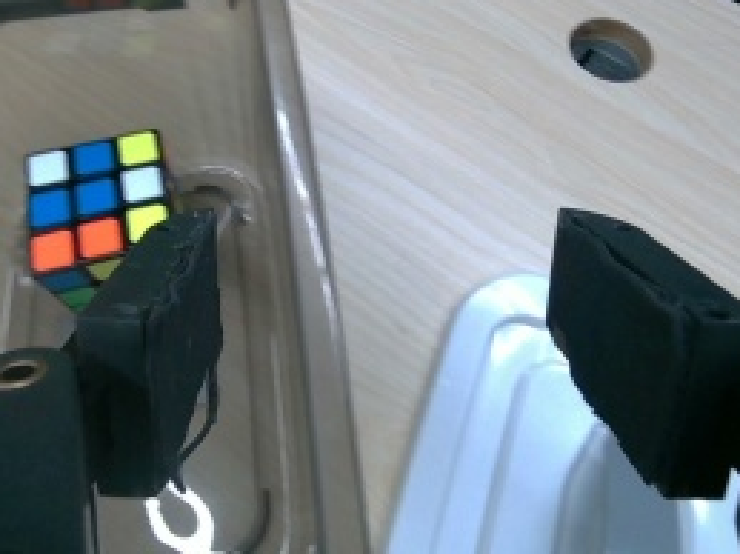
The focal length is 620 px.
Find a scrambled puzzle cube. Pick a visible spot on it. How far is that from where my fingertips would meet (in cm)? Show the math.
Where the fingertips would meet: at (379, 247), depth ≈ 11.2 cm
Scrambled puzzle cube: at (98, 181), depth ≈ 24.9 cm
Ahead = object depth − fingertip depth = 24.9 − 11.2 = 13.7 cm
Right of the fingertips ≈ -10.2 cm
Down from the fingertips ≈ -1.8 cm
Total distance = √(ahead² + right² + down²) = √(13.7² + (-10.2)² + (-1.8)²) = 17.2 cm
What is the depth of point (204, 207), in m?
0.313
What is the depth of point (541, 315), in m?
0.284
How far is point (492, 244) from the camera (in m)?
0.307
